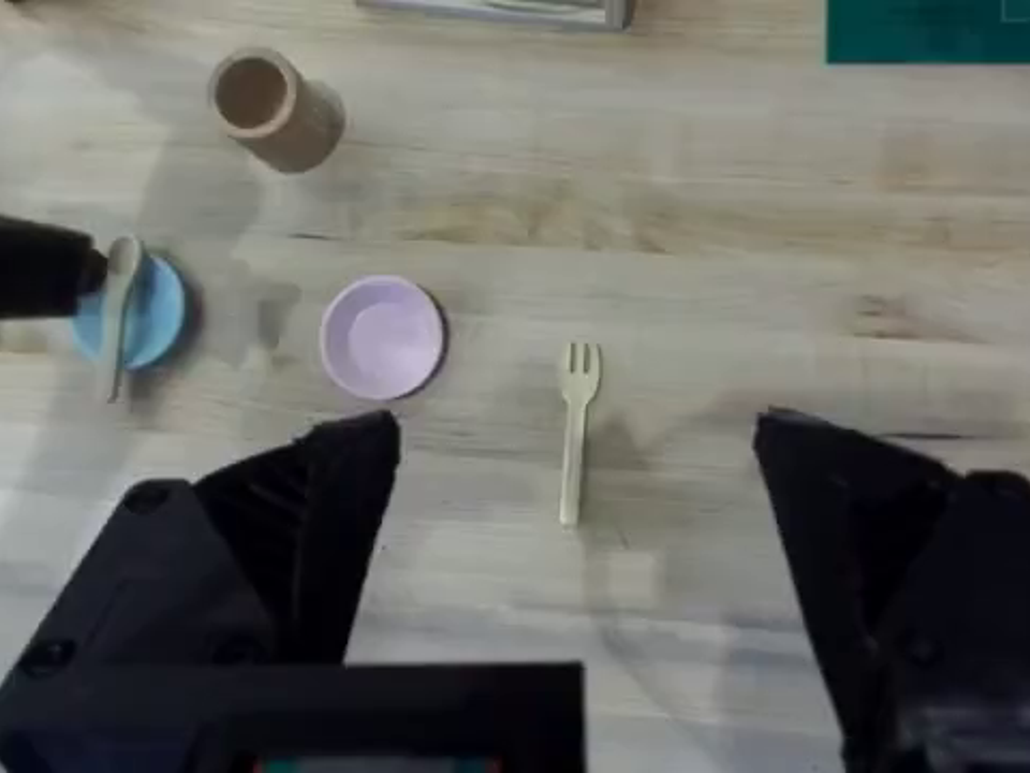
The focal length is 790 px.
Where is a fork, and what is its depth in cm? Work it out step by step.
Location: (578, 368)
Endpoints: (579, 344), (579, 499)
Apparent size = 499 - 344 = 155 px
True size ~ 9.6 cm
Distance = focal length * true size / apparent size = 790 * 9.6 / 155 = 48.9 cm
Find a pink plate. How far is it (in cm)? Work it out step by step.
Location: (383, 321)
Endpoints: (320, 337), (443, 337)
Apparent size = 443 - 320 = 123 px
True size ~ 7.9 cm
Distance = focal length * true size / apparent size = 790 * 7.9 / 123 = 50.7 cm
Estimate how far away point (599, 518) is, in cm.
48.3
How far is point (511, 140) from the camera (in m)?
0.512
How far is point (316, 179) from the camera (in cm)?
52.1
